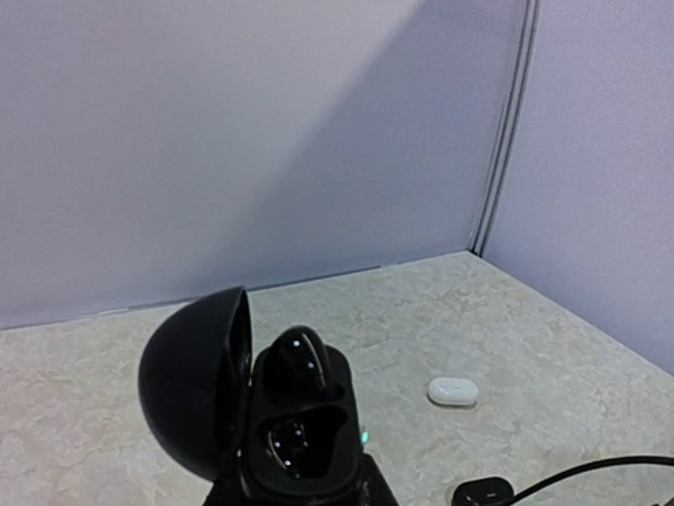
(1) Estimate how far from the lens the spot at (255,142) is. Roughly is fine. Tell me briefly.
Solution: About 64 cm from the camera.
(2) How far apart are the spot at (88,461) and the spot at (255,142) in real space, point to point? Roughly is fine. Tell me briefly.
Solution: Estimated: 47 cm.
(3) What depth does the camera see the spot at (88,461) at? Roughly is fine. Answer in a sentence.
Solution: The camera is 37 cm from the spot at (88,461).
(4) Find the distance between the spot at (277,147) and the camera. Roughly is fine. Answer in a sentence.
Solution: It's about 67 cm away.
(5) Which one is closer up, the spot at (659,250) or the spot at (521,475)? Answer in a sentence.
Solution: The spot at (521,475) is closer to the camera.
